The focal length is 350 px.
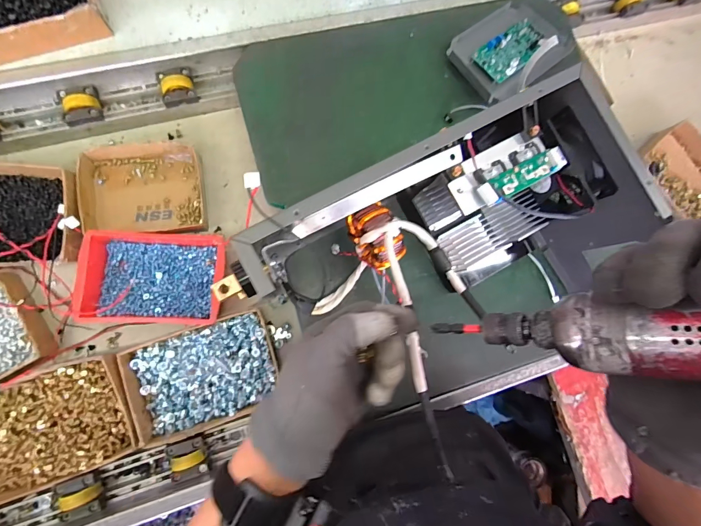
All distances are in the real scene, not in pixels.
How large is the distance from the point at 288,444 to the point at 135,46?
619 millimetres

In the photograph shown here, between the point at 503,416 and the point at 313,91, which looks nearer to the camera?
the point at 313,91

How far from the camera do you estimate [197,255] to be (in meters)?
0.580

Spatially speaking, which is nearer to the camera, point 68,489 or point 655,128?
point 68,489

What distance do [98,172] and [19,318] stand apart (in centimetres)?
24.8

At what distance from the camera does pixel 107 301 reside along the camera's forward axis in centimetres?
55.6

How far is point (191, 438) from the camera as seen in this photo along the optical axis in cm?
51.6

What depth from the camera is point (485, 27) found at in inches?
22.86

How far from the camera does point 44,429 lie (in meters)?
0.505

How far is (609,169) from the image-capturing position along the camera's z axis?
0.417 metres

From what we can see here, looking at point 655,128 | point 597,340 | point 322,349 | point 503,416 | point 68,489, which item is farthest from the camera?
point 503,416

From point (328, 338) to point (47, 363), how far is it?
0.538m

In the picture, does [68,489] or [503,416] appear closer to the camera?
[68,489]

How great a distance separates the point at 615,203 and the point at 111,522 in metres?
0.766

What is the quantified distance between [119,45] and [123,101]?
0.268 ft

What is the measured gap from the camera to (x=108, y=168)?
583 mm

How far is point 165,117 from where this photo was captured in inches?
24.24

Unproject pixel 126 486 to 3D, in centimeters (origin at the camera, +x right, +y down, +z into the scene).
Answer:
(-33.4, 33.3, 52.8)

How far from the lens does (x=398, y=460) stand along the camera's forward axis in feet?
1.173

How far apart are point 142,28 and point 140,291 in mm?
409

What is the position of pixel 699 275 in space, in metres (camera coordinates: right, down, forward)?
(0.124, 0.004, 0.126)

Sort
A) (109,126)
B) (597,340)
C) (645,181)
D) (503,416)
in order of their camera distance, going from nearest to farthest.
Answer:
(597,340) < (645,181) < (109,126) < (503,416)

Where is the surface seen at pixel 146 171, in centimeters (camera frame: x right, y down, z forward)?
(-34.1, -15.2, 59.0)
